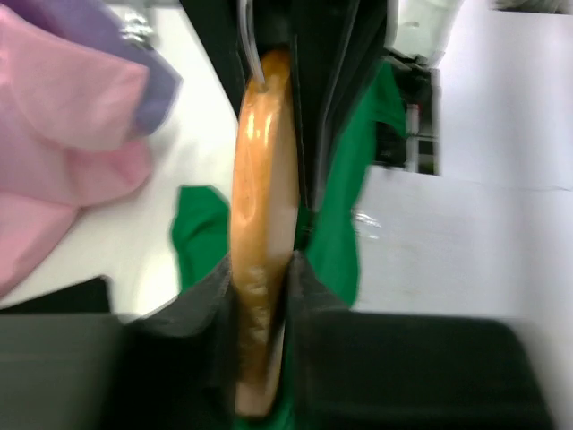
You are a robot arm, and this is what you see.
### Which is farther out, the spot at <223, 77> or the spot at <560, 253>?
The spot at <560, 253> is farther.

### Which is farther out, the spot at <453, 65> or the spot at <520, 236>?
The spot at <453, 65> is farther.

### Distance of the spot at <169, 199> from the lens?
Around 21.9 in.

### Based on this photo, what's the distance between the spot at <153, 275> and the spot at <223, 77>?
Roughly 17.9 in in a straight line.

